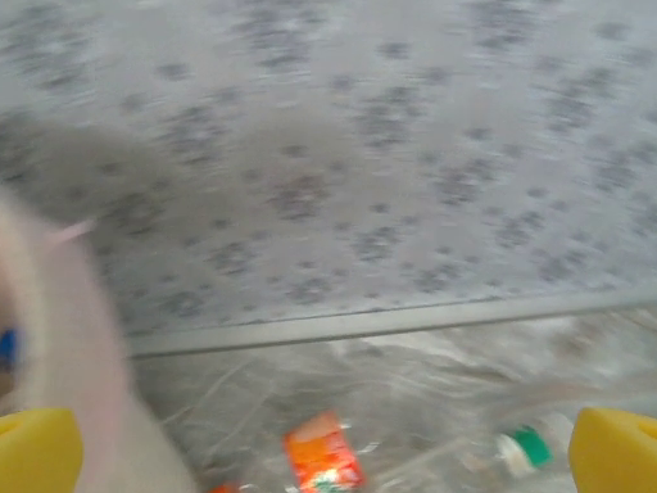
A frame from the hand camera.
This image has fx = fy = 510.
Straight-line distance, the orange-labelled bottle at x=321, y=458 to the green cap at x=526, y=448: 14.8 cm.
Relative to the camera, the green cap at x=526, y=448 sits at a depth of 36.3 cm.
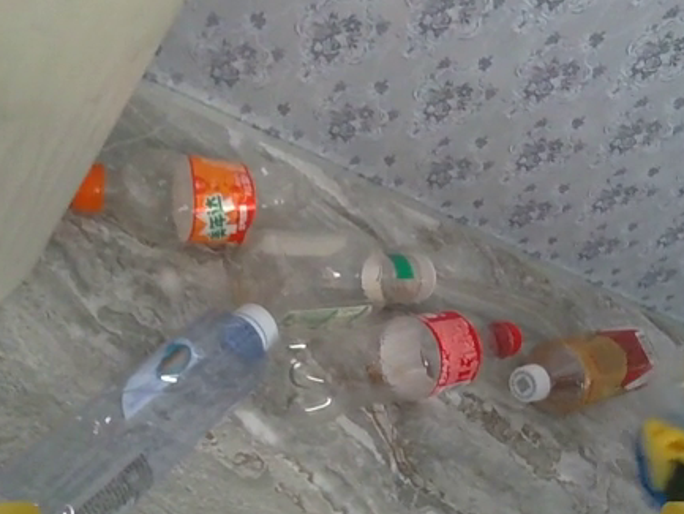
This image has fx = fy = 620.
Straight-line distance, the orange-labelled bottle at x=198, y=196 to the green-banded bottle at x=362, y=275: 14.4 cm.
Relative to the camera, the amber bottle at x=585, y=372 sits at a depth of 52.3 cm.
